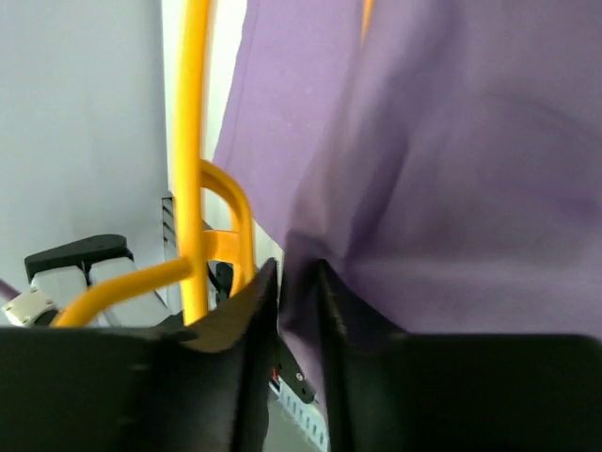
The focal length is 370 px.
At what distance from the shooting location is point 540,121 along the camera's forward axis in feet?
0.435

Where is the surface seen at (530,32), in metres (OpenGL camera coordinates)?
(0.080, 0.068, -0.128)

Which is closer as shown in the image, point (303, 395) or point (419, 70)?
point (419, 70)

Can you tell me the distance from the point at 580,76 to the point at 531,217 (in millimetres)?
51

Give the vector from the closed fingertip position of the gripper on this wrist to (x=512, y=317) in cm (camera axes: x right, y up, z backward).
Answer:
(9.2, -2.1, -0.6)

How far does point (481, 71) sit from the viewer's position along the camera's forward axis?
140 millimetres

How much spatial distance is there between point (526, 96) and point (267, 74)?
7.62 inches

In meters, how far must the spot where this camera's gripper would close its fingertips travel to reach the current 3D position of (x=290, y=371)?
0.267

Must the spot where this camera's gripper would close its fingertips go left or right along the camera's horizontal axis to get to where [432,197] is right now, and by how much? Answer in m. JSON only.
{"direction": "right", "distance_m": 0.061}

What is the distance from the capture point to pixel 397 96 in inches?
5.99

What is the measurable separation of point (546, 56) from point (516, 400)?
0.138 metres

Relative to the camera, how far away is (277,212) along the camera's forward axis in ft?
1.003

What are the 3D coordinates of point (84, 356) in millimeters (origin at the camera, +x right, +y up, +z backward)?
(-19, -12, -32)

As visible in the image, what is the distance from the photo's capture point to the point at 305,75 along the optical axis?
24.5 cm

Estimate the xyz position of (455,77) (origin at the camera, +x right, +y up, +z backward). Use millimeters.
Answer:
(61, 59, -146)

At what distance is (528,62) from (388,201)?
75 mm

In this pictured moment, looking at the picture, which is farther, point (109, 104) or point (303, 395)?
point (109, 104)

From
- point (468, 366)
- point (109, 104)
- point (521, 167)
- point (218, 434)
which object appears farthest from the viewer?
point (109, 104)

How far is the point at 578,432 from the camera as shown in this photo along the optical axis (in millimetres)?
29

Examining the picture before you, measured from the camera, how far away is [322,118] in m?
0.241

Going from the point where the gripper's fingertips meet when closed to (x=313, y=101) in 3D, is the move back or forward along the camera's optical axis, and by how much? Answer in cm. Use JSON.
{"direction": "forward", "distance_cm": 9.5}

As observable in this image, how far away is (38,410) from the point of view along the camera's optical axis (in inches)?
1.16

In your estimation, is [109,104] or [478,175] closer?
[478,175]

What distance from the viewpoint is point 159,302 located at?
404mm

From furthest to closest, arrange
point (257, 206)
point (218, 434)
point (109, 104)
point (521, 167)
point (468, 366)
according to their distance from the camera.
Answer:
point (109, 104), point (257, 206), point (521, 167), point (218, 434), point (468, 366)

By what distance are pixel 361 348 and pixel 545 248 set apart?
115mm
